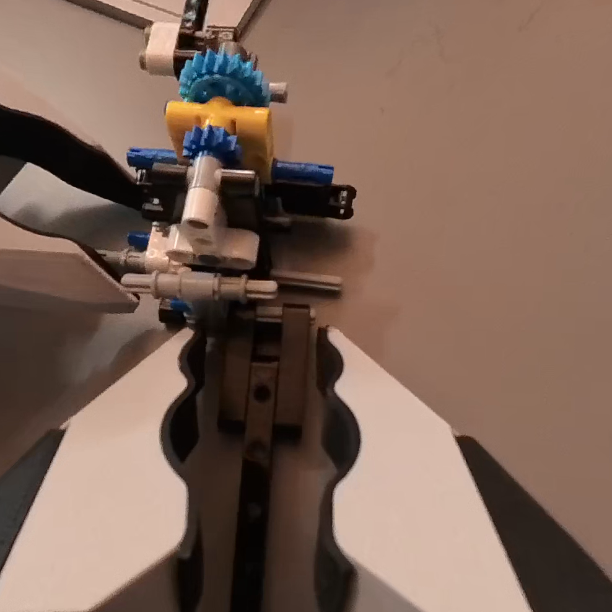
1. Tell me the distance from the viewpoint to pixel (247,333). Use cm.
Approximately 15.0 cm
2. What's the range from the camera to pixel (131,227), in cm?
Approximately 17.3 cm
3. Between pixel (247,333) and pixel (350,518), what's the distance, in cm?
Approximately 8.5 cm
4. Pixel (160,126) is how far from the camera, in cm?
Approximately 18.9 cm
5. Is pixel (56,448) nearer to the camera than pixel (451,610), or the other way round?
Pixel (451,610)
